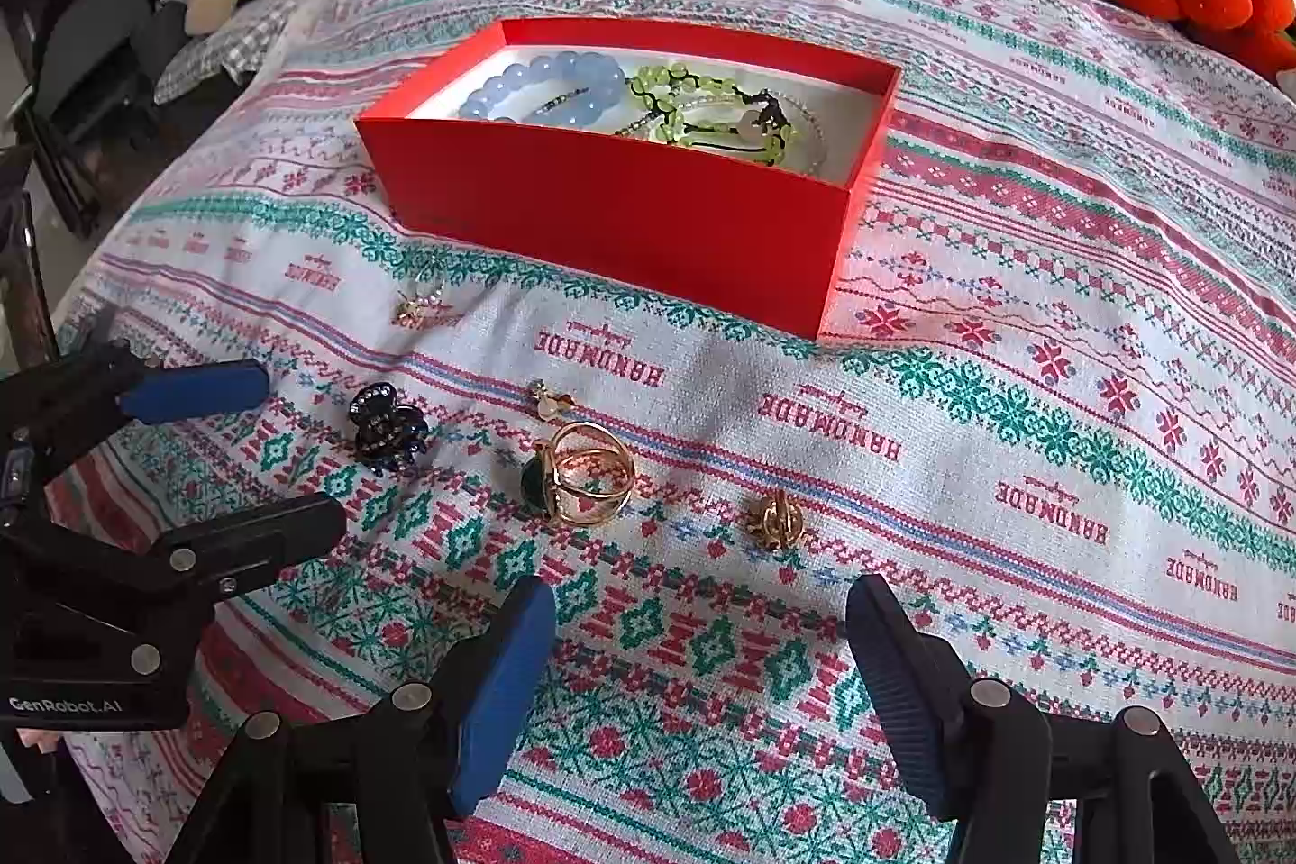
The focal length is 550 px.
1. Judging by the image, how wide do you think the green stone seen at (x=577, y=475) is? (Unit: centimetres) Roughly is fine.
3 cm
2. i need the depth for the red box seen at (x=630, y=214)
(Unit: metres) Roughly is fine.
0.15 m
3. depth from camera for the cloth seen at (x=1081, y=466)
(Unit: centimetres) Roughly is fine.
14 cm
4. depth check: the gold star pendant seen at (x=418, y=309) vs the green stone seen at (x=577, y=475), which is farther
the gold star pendant
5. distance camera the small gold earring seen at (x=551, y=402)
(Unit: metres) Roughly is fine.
0.16 m
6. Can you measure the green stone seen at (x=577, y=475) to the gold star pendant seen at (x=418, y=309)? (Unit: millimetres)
94 mm
